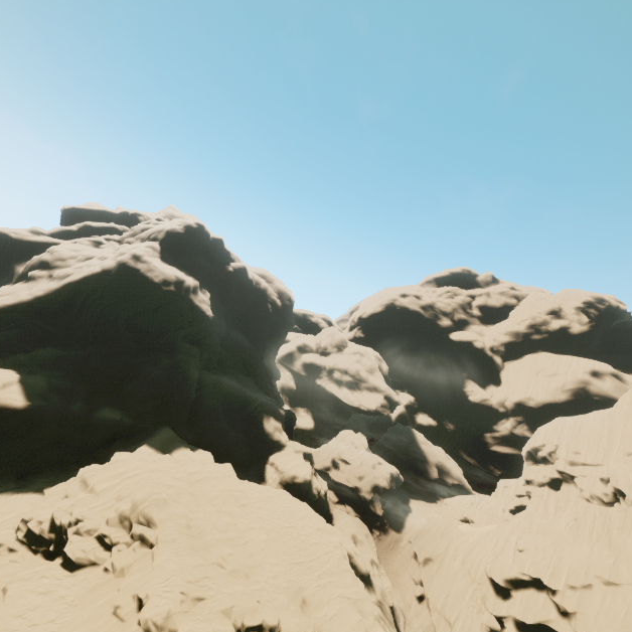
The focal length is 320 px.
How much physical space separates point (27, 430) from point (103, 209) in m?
48.0

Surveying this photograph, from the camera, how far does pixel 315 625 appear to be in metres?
21.1

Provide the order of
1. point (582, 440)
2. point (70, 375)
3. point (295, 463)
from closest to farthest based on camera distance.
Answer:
point (70, 375) → point (295, 463) → point (582, 440)

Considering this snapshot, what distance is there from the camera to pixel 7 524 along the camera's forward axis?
20.0 meters

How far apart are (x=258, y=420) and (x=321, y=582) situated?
24.5 meters

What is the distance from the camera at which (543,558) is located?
35.1 metres

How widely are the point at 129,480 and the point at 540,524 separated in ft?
165

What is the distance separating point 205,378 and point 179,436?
10.1 meters

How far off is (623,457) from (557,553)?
18.6 m

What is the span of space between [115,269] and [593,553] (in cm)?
6249

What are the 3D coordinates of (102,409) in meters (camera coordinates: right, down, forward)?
(-22.00, 9.59, 32.97)

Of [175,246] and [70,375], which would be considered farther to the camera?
[175,246]

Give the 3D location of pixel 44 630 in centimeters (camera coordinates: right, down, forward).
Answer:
(-1235, 1433, 1455)

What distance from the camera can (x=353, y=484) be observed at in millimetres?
54597

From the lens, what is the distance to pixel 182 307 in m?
42.7

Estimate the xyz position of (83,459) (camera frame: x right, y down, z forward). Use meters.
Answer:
(-21.63, 13.33, 29.74)

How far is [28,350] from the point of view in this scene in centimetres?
3322

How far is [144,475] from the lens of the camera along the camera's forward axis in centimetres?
2433

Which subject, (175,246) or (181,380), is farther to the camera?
(175,246)

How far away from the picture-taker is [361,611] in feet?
80.7

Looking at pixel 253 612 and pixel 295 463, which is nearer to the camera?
pixel 253 612

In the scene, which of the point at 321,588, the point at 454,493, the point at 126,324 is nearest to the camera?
the point at 321,588

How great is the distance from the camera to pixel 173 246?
5134 cm
